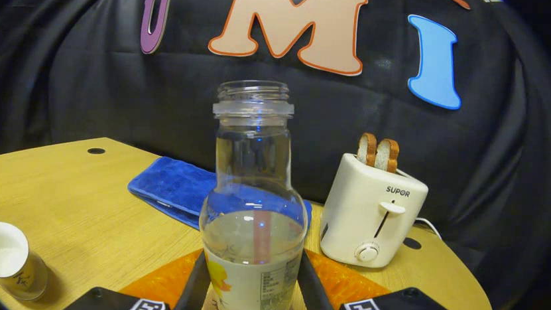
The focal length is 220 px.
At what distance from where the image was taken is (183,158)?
1.847ft

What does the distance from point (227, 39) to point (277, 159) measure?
512mm

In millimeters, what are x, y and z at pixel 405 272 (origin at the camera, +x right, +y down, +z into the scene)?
(235, 227, 263)

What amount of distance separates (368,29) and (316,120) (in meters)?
0.311

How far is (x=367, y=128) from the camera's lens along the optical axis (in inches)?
18.08

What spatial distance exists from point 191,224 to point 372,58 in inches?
21.53

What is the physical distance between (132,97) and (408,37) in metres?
0.825

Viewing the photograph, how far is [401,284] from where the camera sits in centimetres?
23.0

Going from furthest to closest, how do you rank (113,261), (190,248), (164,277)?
(190,248) → (113,261) → (164,277)

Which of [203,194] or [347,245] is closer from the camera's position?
[347,245]

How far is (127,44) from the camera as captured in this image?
0.491m

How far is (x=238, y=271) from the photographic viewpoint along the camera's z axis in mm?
82

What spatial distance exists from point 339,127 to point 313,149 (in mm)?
83

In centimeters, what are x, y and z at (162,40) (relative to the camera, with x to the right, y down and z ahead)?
(-32.4, -39.5, 47.6)

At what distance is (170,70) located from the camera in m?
0.500

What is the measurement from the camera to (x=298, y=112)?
47.6 cm

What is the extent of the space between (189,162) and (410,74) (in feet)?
2.125

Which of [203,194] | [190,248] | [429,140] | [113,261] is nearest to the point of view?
[113,261]

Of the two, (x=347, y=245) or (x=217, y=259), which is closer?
(x=217, y=259)

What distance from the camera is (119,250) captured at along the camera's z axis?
0.187 metres

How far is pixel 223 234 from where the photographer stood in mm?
85

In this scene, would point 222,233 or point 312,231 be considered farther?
point 312,231

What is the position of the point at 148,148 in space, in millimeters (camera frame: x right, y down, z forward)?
(-393, -27, 576)
